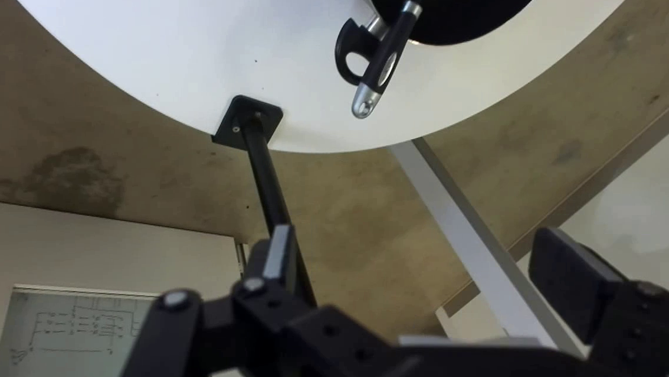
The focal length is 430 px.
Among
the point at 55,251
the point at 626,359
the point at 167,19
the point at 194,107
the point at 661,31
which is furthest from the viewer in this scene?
the point at 661,31

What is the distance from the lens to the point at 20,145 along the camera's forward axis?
1.273 metres

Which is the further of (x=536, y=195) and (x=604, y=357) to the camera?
(x=536, y=195)

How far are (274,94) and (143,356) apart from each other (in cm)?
53.5

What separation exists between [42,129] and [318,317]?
4.778 ft

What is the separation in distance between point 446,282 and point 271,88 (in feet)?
7.238

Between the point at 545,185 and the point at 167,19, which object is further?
the point at 545,185

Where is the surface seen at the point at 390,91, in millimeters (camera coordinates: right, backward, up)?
(84, -645, 144)

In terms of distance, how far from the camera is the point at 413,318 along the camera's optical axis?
275.5cm

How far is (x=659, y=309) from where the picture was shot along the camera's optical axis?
109 millimetres

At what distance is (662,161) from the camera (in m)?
2.129

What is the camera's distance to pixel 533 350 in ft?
0.318

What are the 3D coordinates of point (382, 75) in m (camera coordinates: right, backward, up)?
(0.050, -0.452, 0.118)

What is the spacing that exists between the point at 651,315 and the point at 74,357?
150.8cm

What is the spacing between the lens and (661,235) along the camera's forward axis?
2.046m

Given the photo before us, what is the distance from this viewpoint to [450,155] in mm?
1939

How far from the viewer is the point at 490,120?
1.871m

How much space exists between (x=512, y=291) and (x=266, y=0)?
665mm

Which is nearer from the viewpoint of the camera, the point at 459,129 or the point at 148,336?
the point at 148,336

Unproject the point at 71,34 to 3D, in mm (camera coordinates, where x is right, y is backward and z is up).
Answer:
(-286, -469, 167)

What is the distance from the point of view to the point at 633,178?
221.3 cm

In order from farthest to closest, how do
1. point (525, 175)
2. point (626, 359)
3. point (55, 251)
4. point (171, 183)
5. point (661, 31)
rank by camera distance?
point (525, 175), point (661, 31), point (171, 183), point (55, 251), point (626, 359)

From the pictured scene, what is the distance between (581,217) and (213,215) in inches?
76.65
